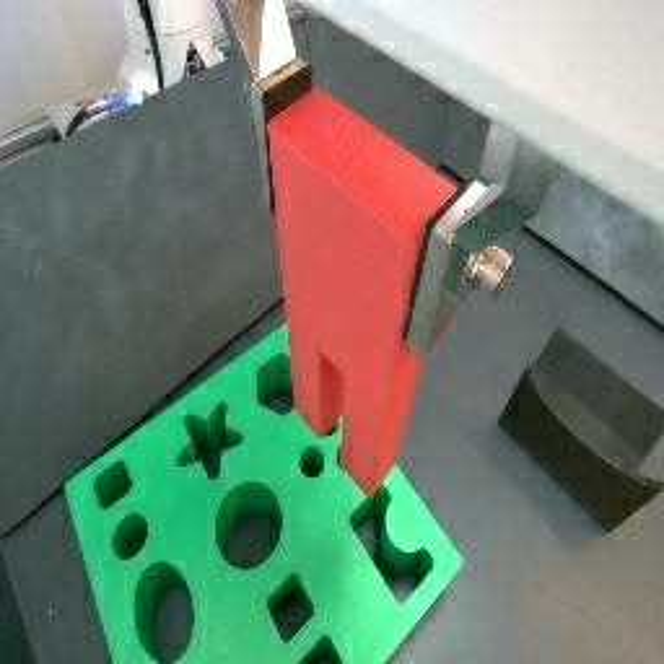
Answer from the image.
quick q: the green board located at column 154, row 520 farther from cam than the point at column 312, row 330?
Yes
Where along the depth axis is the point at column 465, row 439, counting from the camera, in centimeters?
I'd say 41.5 centimeters.
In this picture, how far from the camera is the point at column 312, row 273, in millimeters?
Roughly 160 millimeters.
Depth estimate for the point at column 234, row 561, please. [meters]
It's roughly 0.353 meters from the lens.
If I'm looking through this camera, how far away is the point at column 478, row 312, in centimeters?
Around 49.8 centimeters.
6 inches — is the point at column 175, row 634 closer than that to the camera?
No
